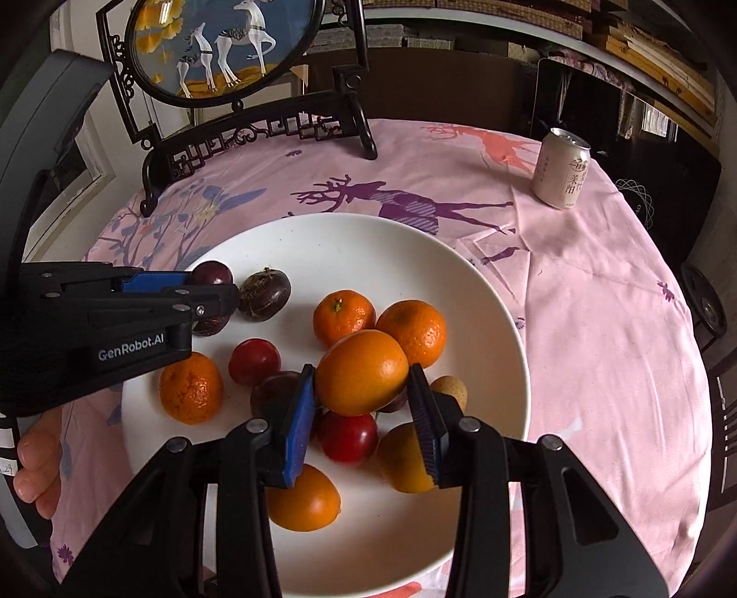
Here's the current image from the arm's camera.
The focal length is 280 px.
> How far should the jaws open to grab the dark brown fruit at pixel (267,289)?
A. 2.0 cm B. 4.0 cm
B. 4.0 cm
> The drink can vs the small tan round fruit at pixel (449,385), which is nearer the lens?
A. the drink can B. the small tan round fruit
B. the small tan round fruit
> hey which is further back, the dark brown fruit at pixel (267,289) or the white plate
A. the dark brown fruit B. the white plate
A. the dark brown fruit
